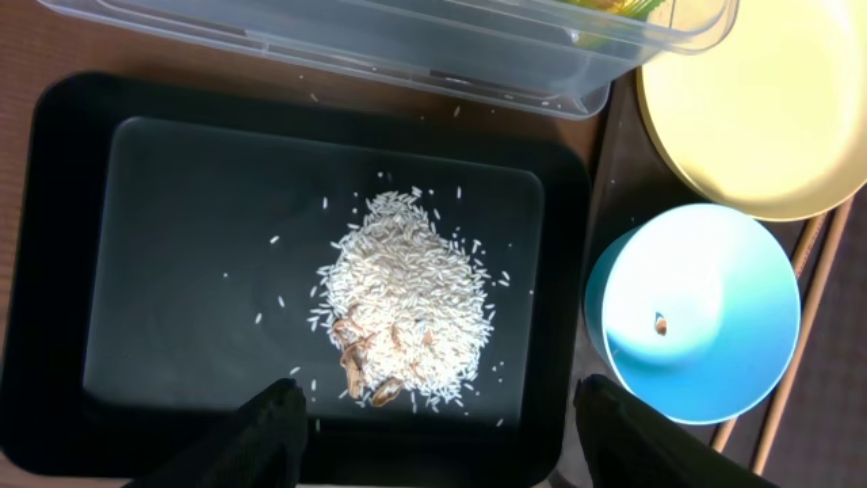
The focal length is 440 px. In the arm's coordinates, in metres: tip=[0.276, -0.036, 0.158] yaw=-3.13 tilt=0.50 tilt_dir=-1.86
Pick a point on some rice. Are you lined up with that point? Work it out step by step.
Rice: pixel (404, 279)
Where the gripper would land: (388, 309)
Error right in the picture ≈ 0.008 m
Error up in the picture ≈ 0.018 m
Picture right, in the arm's axes = (cos(yaw), sin(yaw)) = (cos(-3.13), sin(-3.13)) = (-1.000, -0.012)
Picture up, in the arm's axes = (-sin(yaw), cos(yaw)) = (0.012, -1.000)
Move = error right × picture right + error up × picture up = 0.008 × (-1.000, -0.012) + 0.018 × (0.012, -1.000) = (-0.008, -0.018) m
Goal = tip + move = (0.276, -0.036) + (-0.008, -0.018) = (0.268, -0.054) m
Distance to move = √((-0.008)² + (-0.018)²) = 0.01970 m
Lined up (within 0.02 m)? 0.01970 < 0.02, so yes
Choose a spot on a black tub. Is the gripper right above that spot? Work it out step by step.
Black tub: pixel (179, 174)
Where the gripper would land: (388, 309)
Error right in the picture ≈ -0.116 m
Error up in the picture ≈ 0.074 m
Picture right, in the arm's axes = (cos(yaw), sin(yaw)) = (cos(-3.13), sin(-3.13)) = (-1.000, -0.012)
Picture up, in the arm's axes = (-sin(yaw), cos(yaw)) = (0.012, -1.000)
Move = error right × picture right + error up × picture up = -0.116 × (-1.000, -0.012) + 0.074 × (0.012, -1.000) = (0.117, -0.073) m
Goal = tip + move = (0.276, -0.036) + (0.117, -0.073) = (0.393, -0.109) m
Distance to move = √(0.117² + (-0.073)²) = 0.138 m
Lined up (within 0.02 m)? 0.138 ≥ 0.02, so no
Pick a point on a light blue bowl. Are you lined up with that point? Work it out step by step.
Light blue bowl: pixel (696, 273)
Where the gripper would land: (388, 309)
Error right in the picture ≈ 0.194 m
Error up in the picture ≈ 0.023 m
Picture right, in the arm's axes = (cos(yaw), sin(yaw)) = (cos(-3.13), sin(-3.13)) = (-1.000, -0.012)
Picture up, in the arm's axes = (-sin(yaw), cos(yaw)) = (0.012, -1.000)
Move = error right × picture right + error up × picture up = 0.194 × (-1.000, -0.012) + 0.023 × (0.012, -1.000) = (-0.194, -0.025) m
Goal = tip + move = (0.276, -0.036) + (-0.194, -0.025) = (0.082, -0.061) m
Distance to move = √((-0.194)² + (-0.025)²) = 0.196 m
Lined up (within 0.02 m)? 0.196 ≥ 0.02, so no
